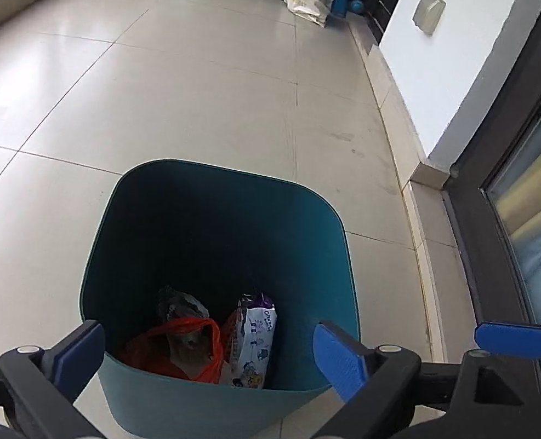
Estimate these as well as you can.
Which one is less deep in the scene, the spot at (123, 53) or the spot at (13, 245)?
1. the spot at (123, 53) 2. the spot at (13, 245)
2.

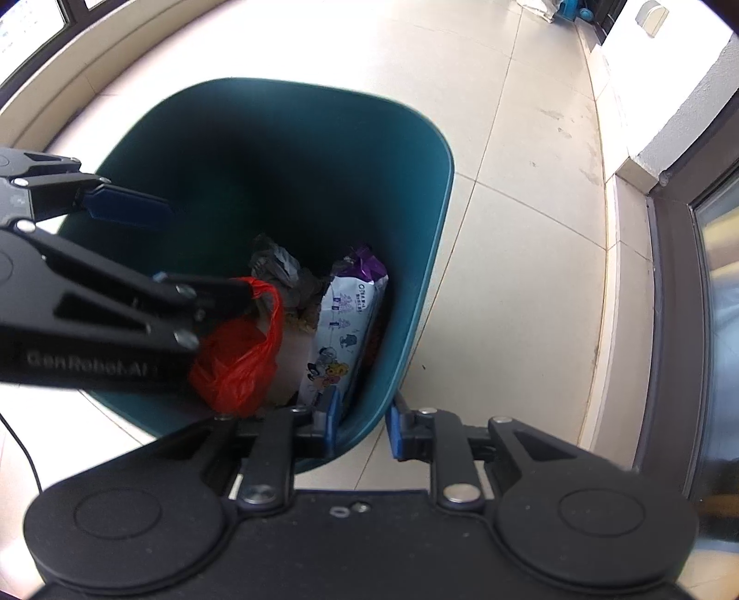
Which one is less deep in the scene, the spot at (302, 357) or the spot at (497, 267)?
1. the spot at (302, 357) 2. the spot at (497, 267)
1.

